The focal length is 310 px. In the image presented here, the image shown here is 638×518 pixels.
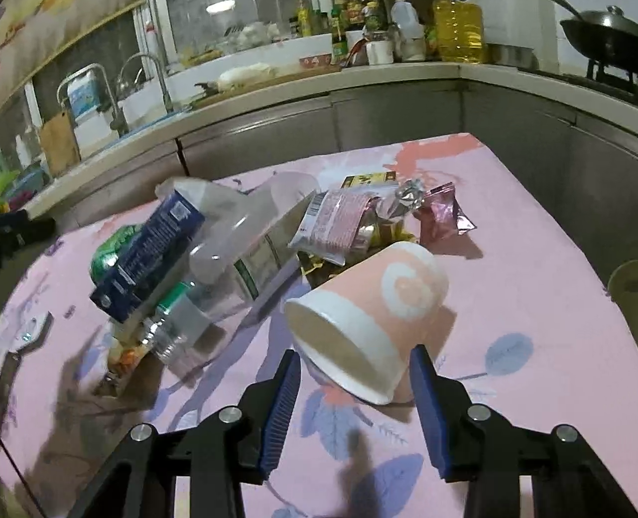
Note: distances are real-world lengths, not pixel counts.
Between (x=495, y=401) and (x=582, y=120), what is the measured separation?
1.839 feet

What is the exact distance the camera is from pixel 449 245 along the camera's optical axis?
25.4cm

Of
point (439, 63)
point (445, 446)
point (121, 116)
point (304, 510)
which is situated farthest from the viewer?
point (121, 116)

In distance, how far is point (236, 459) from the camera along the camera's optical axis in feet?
0.21

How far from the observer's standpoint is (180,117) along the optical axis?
62.9 centimetres

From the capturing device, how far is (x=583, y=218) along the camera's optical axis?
1.413ft

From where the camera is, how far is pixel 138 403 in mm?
199

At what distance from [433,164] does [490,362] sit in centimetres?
30.6

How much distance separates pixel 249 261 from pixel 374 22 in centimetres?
108.3

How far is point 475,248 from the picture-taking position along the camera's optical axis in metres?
0.24

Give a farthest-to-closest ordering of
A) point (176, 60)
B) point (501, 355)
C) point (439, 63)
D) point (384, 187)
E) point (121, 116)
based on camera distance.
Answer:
point (176, 60) → point (121, 116) → point (439, 63) → point (384, 187) → point (501, 355)

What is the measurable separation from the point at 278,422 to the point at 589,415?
7.16 inches

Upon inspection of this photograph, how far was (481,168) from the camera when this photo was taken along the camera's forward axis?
0.35 metres

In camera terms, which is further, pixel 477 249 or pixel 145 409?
pixel 477 249

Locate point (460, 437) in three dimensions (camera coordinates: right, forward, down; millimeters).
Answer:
(36, 64, 47)

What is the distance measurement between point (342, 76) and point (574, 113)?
51.9cm

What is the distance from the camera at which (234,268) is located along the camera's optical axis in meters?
0.22

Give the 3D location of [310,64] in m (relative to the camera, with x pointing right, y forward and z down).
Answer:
(-0.053, 0.953, -0.710)

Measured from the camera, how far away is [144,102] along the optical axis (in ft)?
3.14

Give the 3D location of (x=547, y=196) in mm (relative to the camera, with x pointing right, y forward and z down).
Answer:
(494, 523, -149)

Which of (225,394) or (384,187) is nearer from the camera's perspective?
(225,394)

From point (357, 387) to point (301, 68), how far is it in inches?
44.77

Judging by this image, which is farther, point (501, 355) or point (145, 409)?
point (145, 409)
